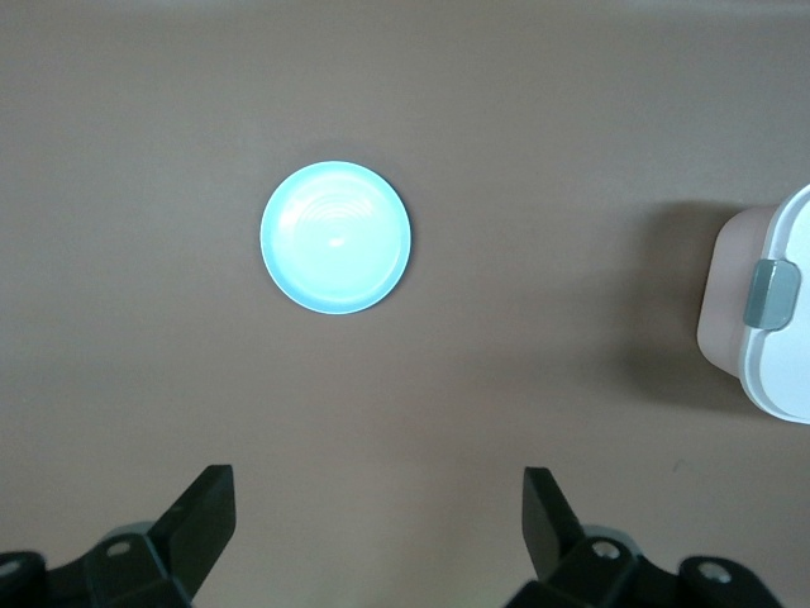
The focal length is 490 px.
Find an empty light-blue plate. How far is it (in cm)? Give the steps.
Location: (337, 238)
Edge pixels: (335, 161), (335, 313)
Size in pixels = 313 - 161 = 152 px
Real size ≈ 18.4 cm
Distance from the camera = focal length × real size / size in pixels = 490 × 18.4 / 152 = 59.3 cm
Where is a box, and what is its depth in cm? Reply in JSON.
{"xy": [787, 367], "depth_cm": 46.8}
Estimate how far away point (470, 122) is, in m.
0.588
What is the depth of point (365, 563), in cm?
67.6
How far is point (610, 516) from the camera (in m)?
0.652
